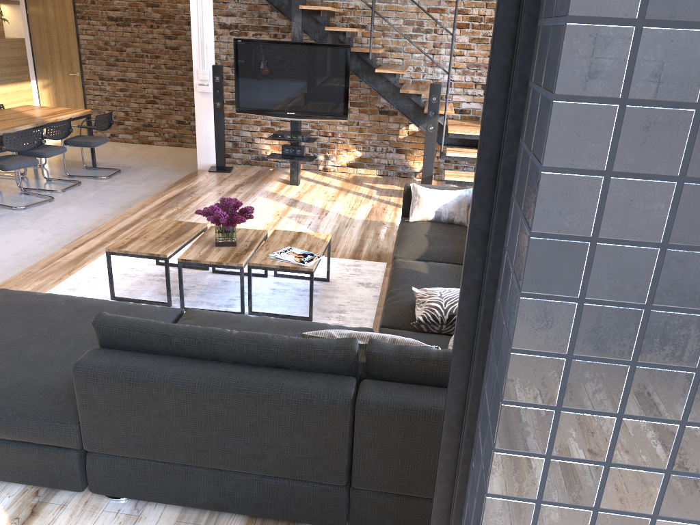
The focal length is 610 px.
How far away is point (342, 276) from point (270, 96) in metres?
2.80

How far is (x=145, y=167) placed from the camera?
810 centimetres

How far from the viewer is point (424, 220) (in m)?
4.46

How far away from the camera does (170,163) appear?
840cm

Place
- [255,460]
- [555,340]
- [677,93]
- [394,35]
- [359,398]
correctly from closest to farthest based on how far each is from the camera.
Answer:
1. [677,93]
2. [555,340]
3. [359,398]
4. [255,460]
5. [394,35]

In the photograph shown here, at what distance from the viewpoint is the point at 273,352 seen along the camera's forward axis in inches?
81.2

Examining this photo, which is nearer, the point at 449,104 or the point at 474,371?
the point at 474,371

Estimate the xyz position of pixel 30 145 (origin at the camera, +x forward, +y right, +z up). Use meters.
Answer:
(6.15, -3.24, 1.28)

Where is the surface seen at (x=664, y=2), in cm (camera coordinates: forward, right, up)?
(39, 20, 17)

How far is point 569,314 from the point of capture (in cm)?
48

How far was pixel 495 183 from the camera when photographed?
2.01 feet

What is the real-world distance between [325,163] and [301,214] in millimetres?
1888

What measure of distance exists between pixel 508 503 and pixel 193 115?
944 cm

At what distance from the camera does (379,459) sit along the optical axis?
2.01 metres

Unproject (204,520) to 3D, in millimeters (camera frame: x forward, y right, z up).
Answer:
(2202, -530, -903)

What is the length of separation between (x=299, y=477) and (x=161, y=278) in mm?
2478

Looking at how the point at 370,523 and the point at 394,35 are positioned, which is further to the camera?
the point at 394,35

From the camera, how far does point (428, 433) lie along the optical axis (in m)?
1.95

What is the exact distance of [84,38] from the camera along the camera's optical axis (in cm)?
906

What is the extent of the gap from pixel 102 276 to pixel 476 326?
3965mm

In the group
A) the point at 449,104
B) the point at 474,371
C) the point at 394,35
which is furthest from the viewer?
the point at 449,104

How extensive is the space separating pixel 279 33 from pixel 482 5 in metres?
2.29

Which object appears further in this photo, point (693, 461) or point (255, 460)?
point (255, 460)
